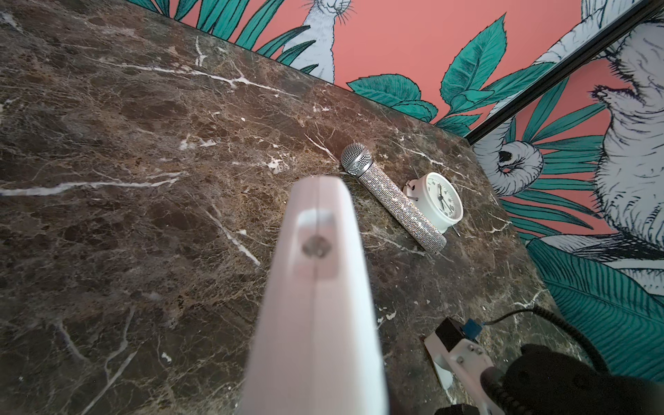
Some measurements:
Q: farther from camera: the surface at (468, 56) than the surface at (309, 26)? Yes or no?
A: yes
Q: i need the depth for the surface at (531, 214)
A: 69.9cm
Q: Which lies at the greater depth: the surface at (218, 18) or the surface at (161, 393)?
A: the surface at (218, 18)
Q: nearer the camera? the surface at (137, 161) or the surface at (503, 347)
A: the surface at (137, 161)
